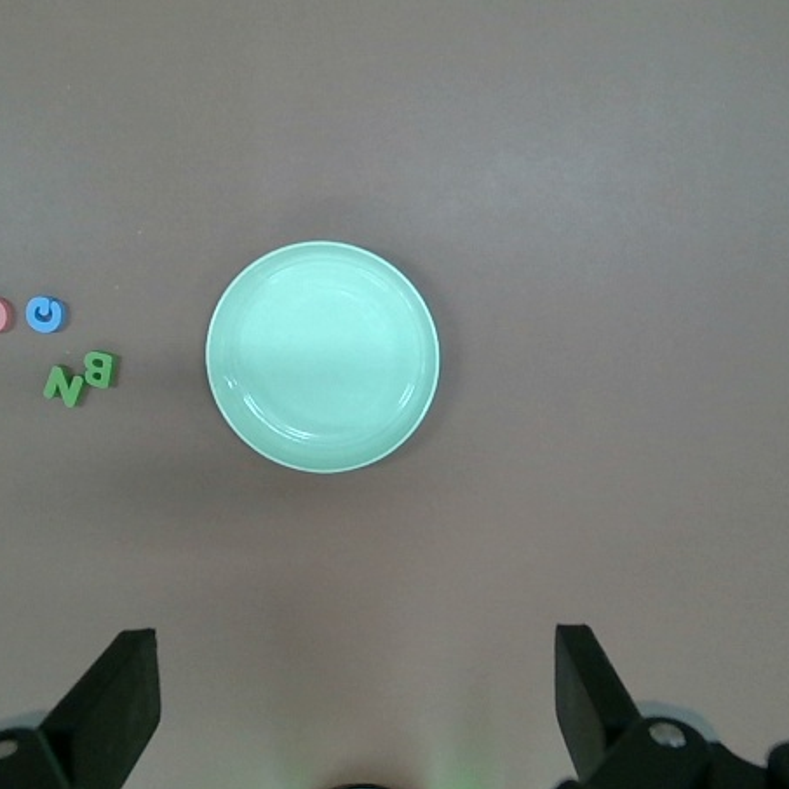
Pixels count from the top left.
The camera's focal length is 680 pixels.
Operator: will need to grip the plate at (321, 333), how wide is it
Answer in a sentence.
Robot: The real-world width of the plate at (321, 333) is close to 19.9 cm.
